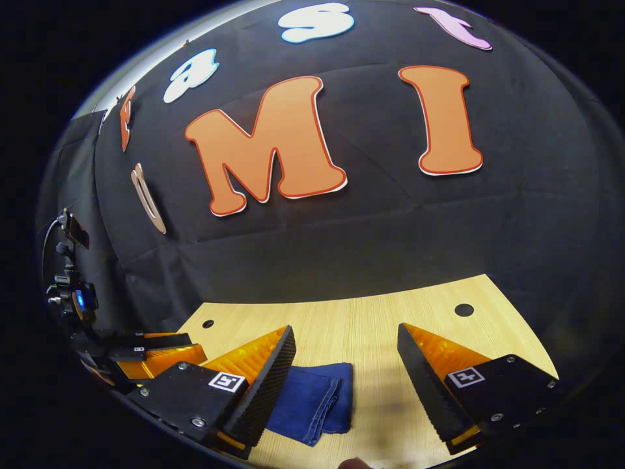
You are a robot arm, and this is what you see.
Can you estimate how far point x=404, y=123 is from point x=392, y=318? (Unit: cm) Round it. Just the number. 51
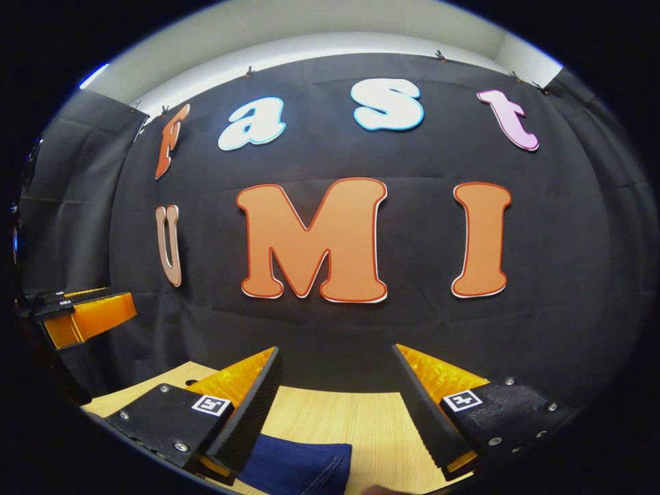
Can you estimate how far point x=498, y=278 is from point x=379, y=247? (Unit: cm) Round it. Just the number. 31
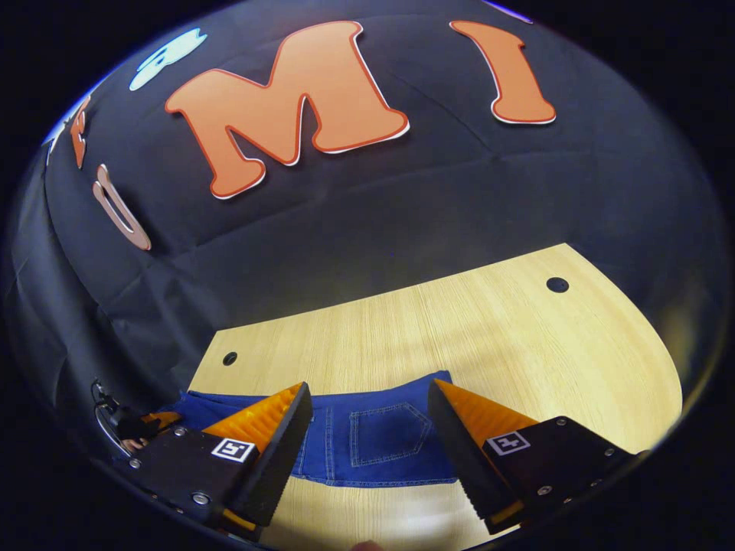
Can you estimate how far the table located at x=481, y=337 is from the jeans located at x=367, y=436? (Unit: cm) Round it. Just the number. 26
